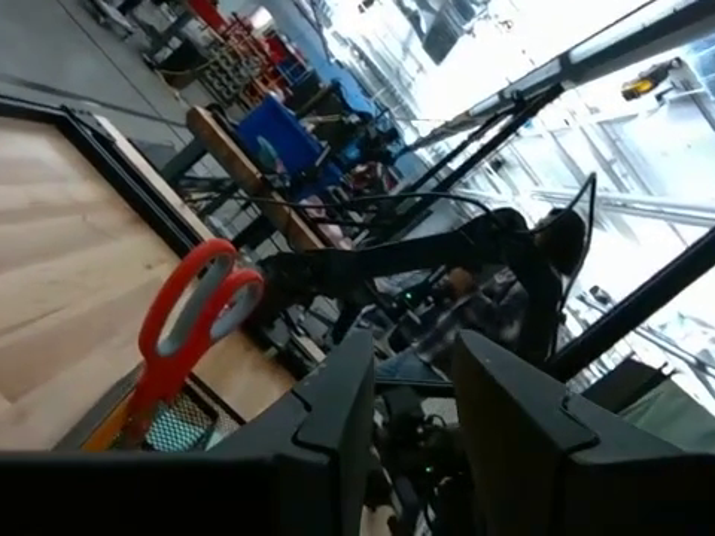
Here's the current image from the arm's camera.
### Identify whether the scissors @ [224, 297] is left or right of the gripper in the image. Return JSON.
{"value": "left"}

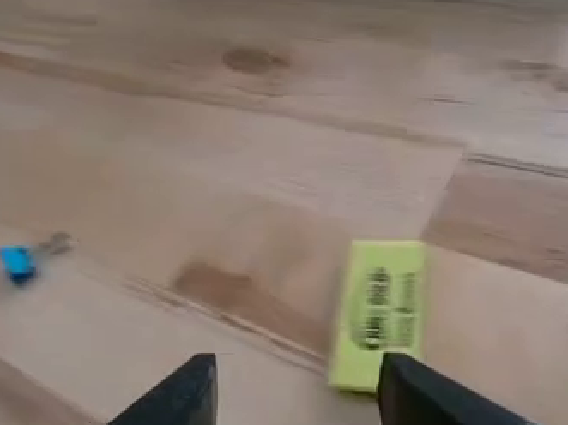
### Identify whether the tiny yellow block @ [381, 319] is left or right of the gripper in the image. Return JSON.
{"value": "right"}

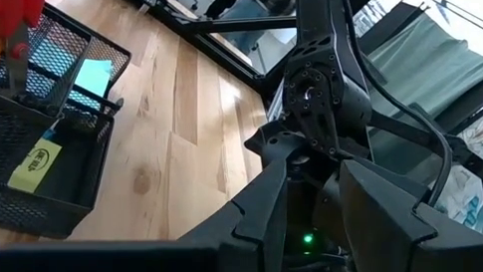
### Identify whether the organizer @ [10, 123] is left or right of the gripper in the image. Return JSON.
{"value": "left"}

